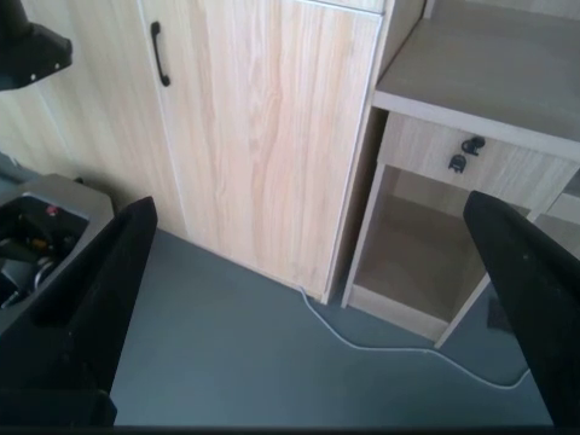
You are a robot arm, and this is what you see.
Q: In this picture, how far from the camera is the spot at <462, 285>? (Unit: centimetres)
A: 102.9 cm
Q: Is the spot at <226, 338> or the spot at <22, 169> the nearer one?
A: the spot at <226, 338>
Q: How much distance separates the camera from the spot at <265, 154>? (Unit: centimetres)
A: 83.1 cm
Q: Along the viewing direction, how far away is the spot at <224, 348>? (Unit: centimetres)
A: 106.2 cm
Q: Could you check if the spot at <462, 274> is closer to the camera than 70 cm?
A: no
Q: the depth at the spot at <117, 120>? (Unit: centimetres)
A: 97.4 cm
